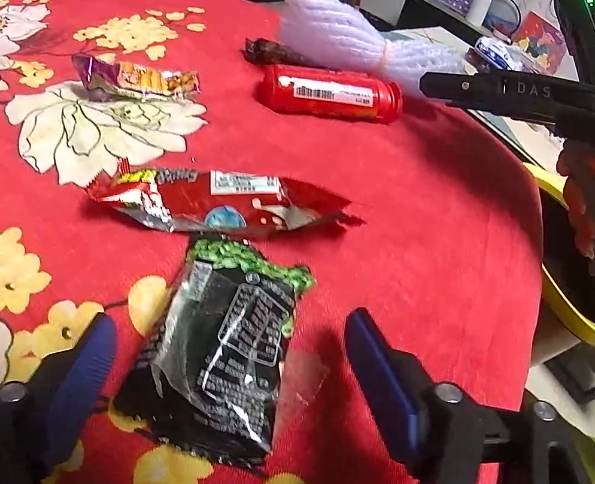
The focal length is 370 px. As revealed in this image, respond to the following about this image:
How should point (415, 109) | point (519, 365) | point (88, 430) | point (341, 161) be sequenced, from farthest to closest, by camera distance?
point (415, 109)
point (341, 161)
point (519, 365)
point (88, 430)

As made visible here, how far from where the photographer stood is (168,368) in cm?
9.3

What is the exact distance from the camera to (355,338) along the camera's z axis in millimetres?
112

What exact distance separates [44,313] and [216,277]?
0.063m

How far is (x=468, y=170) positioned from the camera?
244 millimetres

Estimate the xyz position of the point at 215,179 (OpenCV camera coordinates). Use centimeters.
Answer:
(-3.2, -2.4, 14.0)

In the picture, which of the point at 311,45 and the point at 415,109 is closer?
the point at 311,45

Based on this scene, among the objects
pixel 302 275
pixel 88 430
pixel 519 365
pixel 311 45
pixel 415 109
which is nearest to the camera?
pixel 88 430

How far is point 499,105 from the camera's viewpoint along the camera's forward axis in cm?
19.1

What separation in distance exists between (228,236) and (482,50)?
3.797 ft

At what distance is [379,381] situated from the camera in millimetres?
94

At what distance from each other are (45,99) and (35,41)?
0.417 feet

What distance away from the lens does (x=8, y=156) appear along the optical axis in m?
0.135

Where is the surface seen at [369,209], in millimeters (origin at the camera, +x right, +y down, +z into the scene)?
(37, -16, 183)

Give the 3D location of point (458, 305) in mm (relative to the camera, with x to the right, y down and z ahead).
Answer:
(79, 30, 164)

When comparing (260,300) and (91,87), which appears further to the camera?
(91,87)

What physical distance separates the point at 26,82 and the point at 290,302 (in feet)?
0.701

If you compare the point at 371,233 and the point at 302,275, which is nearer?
the point at 302,275

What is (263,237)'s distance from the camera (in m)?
0.148

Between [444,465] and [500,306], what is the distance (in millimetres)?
145

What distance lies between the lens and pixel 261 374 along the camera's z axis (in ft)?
0.348

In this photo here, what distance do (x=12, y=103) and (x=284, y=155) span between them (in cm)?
15.8

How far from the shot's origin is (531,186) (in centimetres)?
27.2
